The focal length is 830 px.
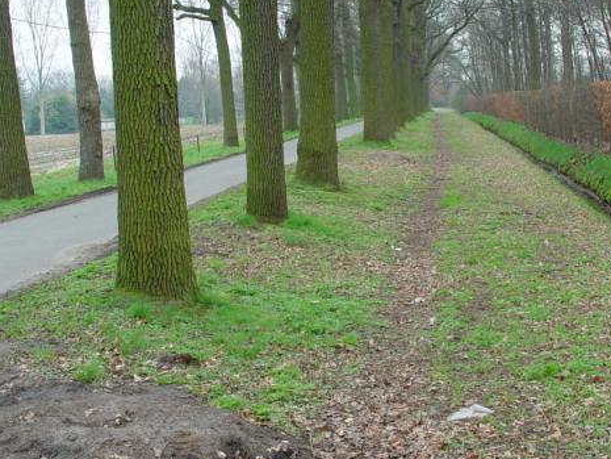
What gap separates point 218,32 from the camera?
96.6ft

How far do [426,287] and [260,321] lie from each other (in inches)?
112

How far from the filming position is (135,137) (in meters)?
7.79

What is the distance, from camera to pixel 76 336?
24.3ft

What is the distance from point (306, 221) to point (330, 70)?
13.1 feet

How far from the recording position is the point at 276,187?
12.3 metres

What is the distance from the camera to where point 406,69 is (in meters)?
40.5

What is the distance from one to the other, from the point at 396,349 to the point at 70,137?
6851 centimetres

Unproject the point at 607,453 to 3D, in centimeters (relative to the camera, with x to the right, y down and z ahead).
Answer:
(203, 151, 547)

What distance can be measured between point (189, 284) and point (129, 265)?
0.60 m

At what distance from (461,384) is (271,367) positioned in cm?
162

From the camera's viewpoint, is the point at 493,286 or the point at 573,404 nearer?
the point at 573,404

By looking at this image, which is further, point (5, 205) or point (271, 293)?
point (5, 205)

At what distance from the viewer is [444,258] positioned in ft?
38.6

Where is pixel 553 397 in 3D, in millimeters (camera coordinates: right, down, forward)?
(1973, 1339, 6496)

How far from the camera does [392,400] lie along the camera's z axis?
21.9 feet

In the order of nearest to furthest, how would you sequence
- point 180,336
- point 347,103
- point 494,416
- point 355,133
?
point 494,416 < point 180,336 < point 355,133 < point 347,103

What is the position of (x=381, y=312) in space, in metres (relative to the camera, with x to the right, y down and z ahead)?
(0.84, 0.91, 9.11)

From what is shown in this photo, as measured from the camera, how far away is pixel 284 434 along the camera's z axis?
5.88 metres

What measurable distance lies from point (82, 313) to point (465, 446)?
3.91 m

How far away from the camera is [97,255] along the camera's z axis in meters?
10.8

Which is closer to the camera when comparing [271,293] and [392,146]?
[271,293]

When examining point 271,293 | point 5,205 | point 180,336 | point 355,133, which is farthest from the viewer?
point 355,133
